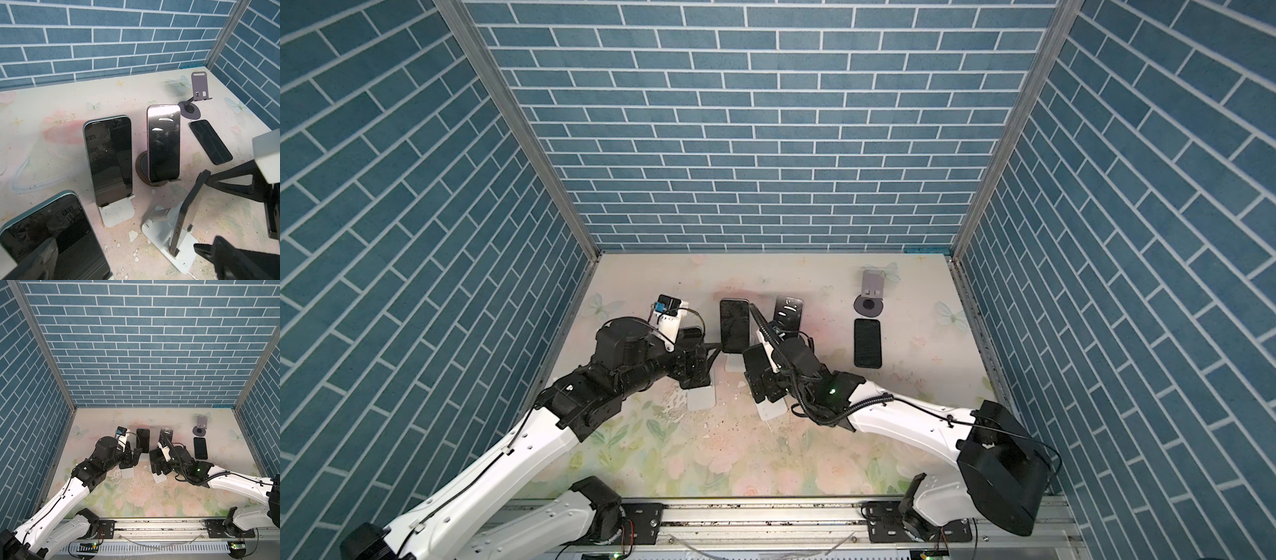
Operator: Distance from the end of the fingers to the dark round stand near (x=141, y=166), please.
a. 28 centimeters b. 19 centimeters
Robot: a
